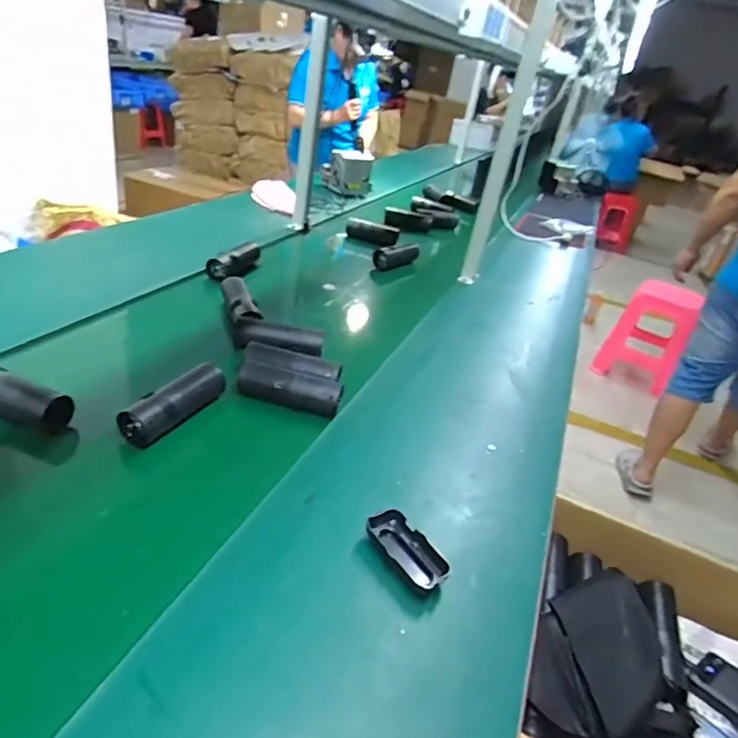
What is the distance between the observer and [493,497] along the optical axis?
2.417ft

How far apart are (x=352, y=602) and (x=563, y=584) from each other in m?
0.420

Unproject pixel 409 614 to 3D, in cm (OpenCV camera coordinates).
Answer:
(4.3, 26.2, 56.4)

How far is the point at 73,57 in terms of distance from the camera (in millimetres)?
1931

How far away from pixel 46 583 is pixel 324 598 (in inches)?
14.76

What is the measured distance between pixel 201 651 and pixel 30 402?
40.9cm

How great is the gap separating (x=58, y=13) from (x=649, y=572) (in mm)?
2400

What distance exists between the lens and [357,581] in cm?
58.6

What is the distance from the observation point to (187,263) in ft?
4.350

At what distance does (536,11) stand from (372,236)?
72.7cm

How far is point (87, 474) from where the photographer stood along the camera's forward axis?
0.737m

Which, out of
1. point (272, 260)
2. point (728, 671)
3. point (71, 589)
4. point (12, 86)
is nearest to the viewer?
point (71, 589)

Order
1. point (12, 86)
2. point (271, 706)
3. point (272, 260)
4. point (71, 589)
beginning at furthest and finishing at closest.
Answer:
point (12, 86) → point (272, 260) → point (71, 589) → point (271, 706)

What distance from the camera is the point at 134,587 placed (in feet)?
2.411

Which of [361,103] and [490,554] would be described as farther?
[361,103]

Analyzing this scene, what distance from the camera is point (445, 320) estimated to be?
4.303 feet

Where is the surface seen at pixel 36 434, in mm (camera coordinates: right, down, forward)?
(-432, 85, 687)

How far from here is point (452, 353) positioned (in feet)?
3.592

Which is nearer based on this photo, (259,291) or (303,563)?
(303,563)

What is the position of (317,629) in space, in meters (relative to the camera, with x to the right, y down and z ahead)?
(-0.052, 0.261, 0.529)

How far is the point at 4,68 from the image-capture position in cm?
176.5

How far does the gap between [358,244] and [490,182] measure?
49.5 cm

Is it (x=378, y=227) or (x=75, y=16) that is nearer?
(x=378, y=227)
